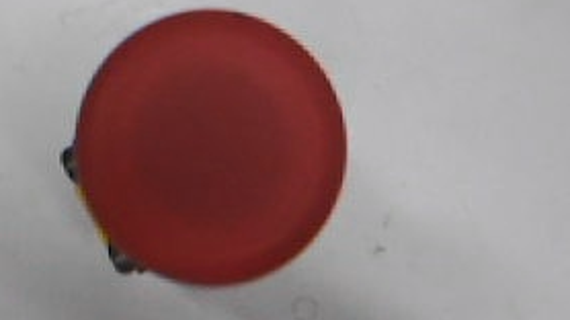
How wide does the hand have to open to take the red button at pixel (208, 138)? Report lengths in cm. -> ~3.8 cm.
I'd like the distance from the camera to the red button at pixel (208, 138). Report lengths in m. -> ~0.141 m.
